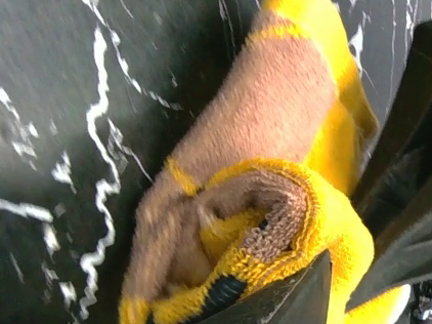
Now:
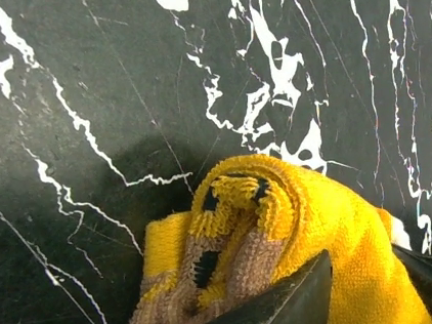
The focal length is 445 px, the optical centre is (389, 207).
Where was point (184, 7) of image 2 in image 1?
out of view
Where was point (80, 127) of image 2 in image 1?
out of view
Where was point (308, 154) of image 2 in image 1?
[354, 51]
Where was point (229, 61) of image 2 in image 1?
out of view
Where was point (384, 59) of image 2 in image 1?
[402, 16]
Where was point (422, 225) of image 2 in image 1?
hidden
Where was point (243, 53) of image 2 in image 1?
out of view
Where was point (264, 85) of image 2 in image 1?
out of view
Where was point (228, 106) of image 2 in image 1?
out of view
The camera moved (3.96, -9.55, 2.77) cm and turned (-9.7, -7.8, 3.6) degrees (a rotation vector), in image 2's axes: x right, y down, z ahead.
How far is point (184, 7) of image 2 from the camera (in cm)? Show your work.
Same point in image 1: out of view, so can't triangulate
Depth by eye ≈ 11.8 cm
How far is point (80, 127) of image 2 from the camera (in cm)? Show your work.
Same point in image 1: out of view, so can't triangulate
Depth by eye ≈ 10.0 cm
